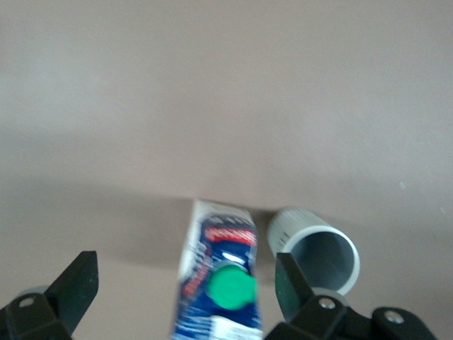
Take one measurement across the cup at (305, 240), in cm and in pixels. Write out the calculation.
Actual size ≈ 12.1 cm
Endpoints: (275, 215), (355, 283)
Apparent size = √((355 - 275)² + (283 - 215)²) = 105 px
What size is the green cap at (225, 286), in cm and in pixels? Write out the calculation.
Actual size ≈ 3.3 cm
Endpoints: (209, 286), (255, 288)
Apparent size = √((255 - 209)² + (288 - 286)²) = 46 px
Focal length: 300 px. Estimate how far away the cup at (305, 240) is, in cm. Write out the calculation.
Distance from the camera = focal length × actual size / apparent size = 300 × 12.1 / 105 = 34.6 cm
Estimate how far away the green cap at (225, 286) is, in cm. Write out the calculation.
Distance from the camera = focal length × actual size / apparent size = 300 × 3.3 / 46 = 21.5 cm
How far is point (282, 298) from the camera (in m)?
0.136
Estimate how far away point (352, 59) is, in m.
0.402
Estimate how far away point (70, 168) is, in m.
0.418
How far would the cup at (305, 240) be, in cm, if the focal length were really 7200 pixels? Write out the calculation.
Distance from the camera = focal length × actual size / apparent size = 7200 × 12.1 / 105 = 829.7 cm
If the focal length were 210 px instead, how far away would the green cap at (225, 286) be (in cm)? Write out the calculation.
Distance from the camera = focal length × actual size / apparent size = 210 × 3.3 / 46 = 15.1 cm
